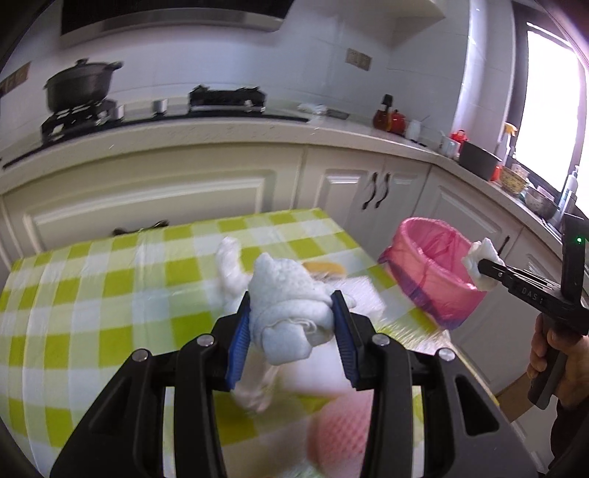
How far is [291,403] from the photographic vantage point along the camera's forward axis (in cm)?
19.9

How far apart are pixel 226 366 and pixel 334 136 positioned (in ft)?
1.625

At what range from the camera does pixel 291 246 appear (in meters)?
0.421

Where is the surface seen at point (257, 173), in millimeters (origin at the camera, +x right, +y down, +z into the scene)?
(-76, -147, 470)

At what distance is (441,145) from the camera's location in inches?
31.00

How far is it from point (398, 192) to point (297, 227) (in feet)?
1.602

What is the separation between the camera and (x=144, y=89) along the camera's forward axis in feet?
1.944

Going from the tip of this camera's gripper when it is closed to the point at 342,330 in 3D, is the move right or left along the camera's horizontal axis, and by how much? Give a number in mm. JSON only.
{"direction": "right", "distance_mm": 22}

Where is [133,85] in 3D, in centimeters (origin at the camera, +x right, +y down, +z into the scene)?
(-62.5, -60.9, 55.5)

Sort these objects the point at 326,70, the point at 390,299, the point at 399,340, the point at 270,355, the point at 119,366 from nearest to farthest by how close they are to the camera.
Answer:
the point at 270,355 < the point at 119,366 < the point at 399,340 < the point at 390,299 < the point at 326,70

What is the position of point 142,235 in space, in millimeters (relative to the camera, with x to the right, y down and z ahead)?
(-294, -13, 373)

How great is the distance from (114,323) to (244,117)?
43.2 cm

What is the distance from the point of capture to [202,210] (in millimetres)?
455

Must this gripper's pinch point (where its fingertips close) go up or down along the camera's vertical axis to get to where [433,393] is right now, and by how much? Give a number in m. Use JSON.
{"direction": "down", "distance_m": 0.019}

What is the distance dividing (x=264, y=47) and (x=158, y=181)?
2.621ft

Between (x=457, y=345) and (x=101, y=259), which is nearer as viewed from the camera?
(x=101, y=259)

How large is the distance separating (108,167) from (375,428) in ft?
1.548

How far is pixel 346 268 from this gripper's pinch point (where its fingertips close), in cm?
28.4

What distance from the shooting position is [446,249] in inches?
18.82

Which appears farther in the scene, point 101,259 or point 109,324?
point 101,259

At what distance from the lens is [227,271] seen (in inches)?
9.96

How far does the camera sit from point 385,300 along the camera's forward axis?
0.346 m

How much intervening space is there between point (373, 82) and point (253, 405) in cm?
145.3

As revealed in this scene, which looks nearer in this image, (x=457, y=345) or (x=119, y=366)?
(x=119, y=366)

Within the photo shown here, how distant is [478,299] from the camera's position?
12.17 inches

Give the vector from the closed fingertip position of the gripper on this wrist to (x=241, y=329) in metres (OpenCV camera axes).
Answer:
(-0.022, 0.002, -0.040)

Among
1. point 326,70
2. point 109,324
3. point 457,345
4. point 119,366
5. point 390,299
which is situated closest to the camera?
point 119,366
